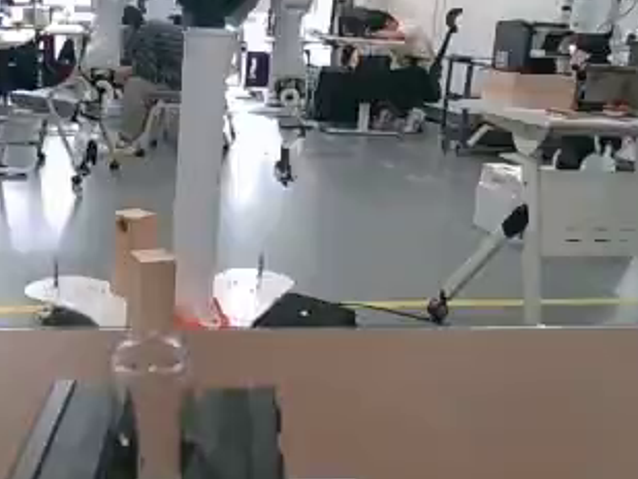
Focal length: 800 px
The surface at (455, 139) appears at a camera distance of six hundred forty-nine centimetres.
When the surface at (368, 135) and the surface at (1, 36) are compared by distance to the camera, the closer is the surface at (1, 36).
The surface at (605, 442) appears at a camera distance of forty-six centimetres.
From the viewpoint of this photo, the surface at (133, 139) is five hundred nineteen centimetres away.
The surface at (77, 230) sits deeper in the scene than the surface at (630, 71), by ninety-eight centimetres.
